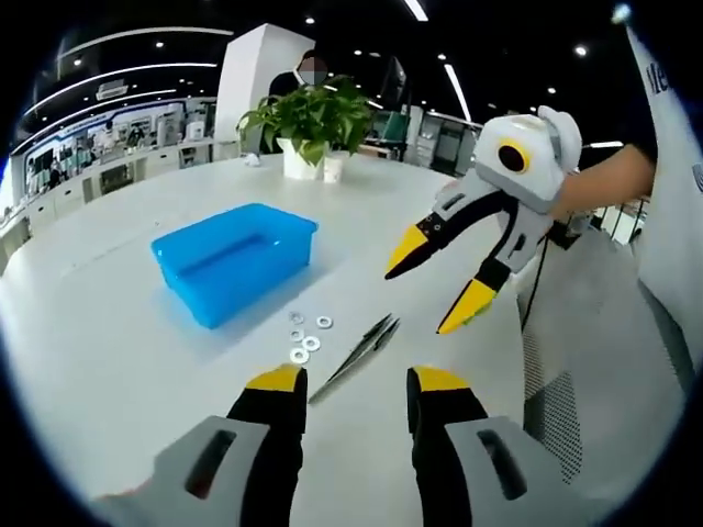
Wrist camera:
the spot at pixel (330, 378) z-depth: 6 inches
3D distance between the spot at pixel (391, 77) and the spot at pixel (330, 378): 71 inches
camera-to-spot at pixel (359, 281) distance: 11 inches
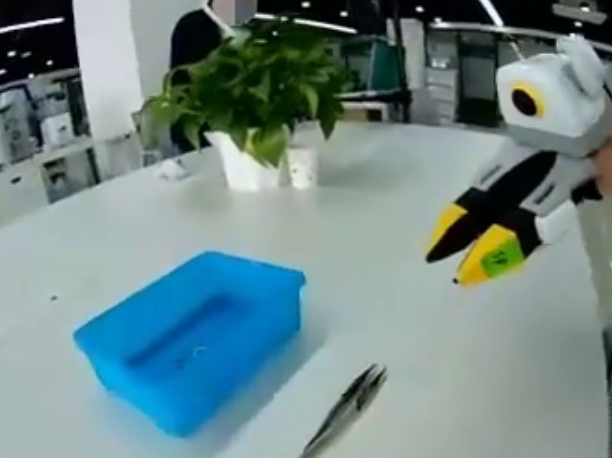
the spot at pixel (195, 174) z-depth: 38 inches
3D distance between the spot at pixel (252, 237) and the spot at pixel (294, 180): 10 inches
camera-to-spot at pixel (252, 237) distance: 22 inches
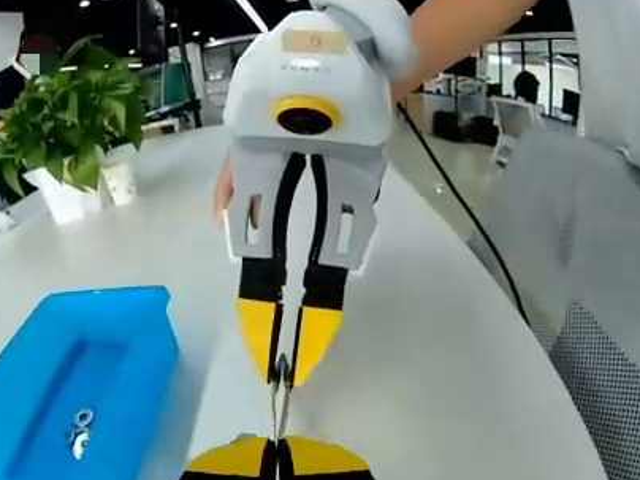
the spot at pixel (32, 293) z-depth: 12 inches
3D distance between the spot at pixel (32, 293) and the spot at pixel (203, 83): 230 inches
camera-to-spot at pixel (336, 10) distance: 5 inches
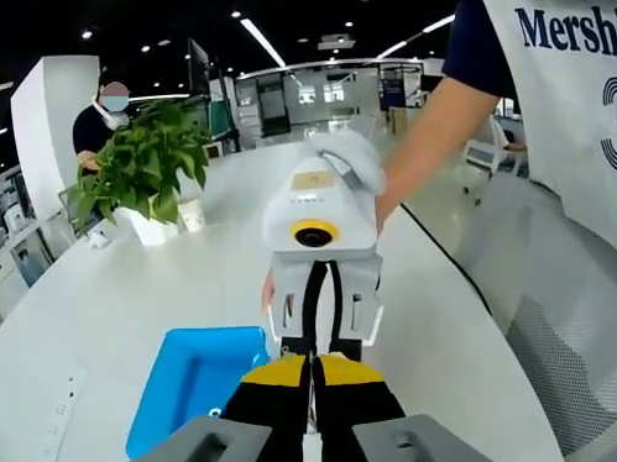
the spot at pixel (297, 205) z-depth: 6 inches
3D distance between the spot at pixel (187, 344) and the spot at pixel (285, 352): 7 inches
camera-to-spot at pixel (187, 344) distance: 10 inches
